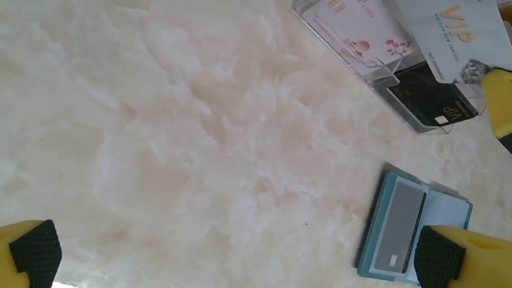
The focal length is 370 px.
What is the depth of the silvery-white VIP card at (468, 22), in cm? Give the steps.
Physical size ≈ 5.4 cm
Edges: (416, 41), (499, 11)
Apparent size = sqrt((499 - 416)^2 + (41 - 11)^2) = 88 px
Depth = focal length * physical size / apparent size = 370 * 5.4 / 88 = 22.7 cm
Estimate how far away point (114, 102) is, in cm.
23.8
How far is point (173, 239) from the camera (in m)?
0.261
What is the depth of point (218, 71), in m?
0.270
